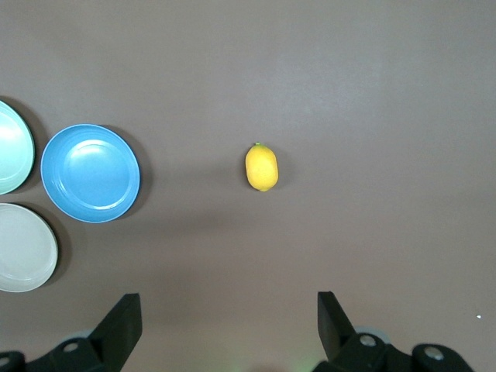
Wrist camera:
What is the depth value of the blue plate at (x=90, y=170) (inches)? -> Looks like 23.9in.
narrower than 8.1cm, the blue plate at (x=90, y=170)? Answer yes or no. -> No
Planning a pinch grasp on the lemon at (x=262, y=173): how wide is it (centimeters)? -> About 5.7cm, judging by the image.
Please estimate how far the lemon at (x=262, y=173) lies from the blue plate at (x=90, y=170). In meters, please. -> Approximately 0.352m.
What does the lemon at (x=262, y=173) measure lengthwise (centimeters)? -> It comes to about 8.7cm.
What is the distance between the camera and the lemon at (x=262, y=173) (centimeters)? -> Around 54.6cm.
